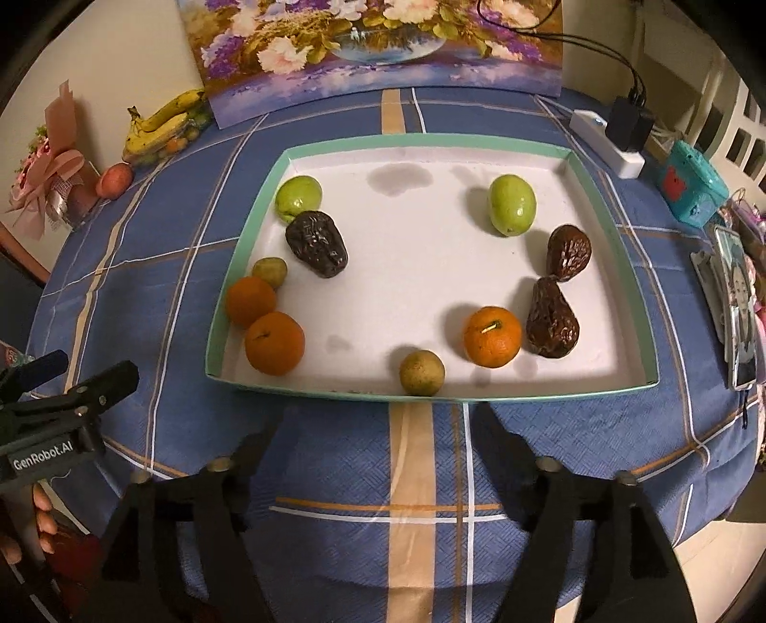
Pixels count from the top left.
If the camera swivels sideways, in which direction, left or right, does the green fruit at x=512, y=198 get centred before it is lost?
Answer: right
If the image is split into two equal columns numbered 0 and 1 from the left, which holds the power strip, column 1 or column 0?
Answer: column 1
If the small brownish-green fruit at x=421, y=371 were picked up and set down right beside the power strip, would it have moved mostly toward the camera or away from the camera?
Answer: away from the camera
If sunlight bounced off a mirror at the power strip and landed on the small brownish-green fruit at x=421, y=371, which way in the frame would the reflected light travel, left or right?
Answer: left
